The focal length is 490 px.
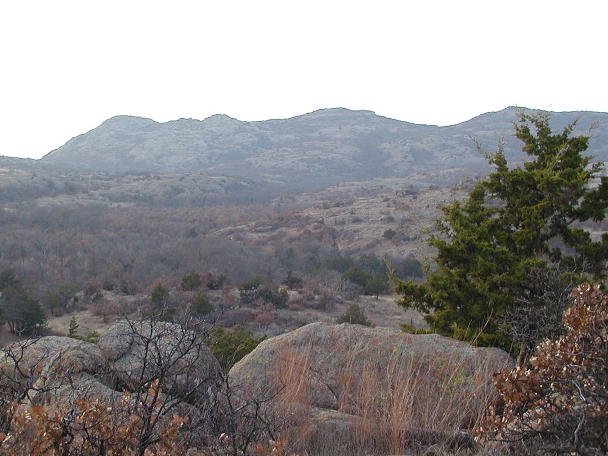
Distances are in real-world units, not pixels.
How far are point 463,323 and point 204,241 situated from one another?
23011 mm

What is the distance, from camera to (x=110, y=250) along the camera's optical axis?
24929mm

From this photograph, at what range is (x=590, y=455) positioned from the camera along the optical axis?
238cm

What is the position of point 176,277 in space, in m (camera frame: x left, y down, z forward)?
(5.58, 2.17, 21.06)

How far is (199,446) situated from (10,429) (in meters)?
0.95

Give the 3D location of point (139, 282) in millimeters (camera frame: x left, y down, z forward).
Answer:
(6811, 2245, 19852)

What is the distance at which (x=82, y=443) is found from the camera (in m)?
2.17

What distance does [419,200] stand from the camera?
39.0m

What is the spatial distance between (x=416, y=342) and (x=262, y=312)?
1102 centimetres

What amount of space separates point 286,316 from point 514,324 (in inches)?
453

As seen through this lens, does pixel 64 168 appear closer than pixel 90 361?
No

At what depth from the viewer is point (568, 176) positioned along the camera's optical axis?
23.5 feet

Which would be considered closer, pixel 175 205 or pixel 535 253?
pixel 535 253

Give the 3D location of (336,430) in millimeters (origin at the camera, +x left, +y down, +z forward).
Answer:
(-247, 1553, 3821)

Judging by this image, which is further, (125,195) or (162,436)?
(125,195)

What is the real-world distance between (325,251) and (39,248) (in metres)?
15.2

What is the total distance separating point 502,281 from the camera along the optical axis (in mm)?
6355

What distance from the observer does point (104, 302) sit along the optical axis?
1649cm

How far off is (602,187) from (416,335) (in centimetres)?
396

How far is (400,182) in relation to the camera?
6656cm

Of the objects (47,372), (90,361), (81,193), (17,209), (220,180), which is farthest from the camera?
(220,180)

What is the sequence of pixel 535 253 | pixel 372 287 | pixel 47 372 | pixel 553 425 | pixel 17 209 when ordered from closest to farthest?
1. pixel 553 425
2. pixel 47 372
3. pixel 535 253
4. pixel 372 287
5. pixel 17 209

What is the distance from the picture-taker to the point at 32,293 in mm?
16891
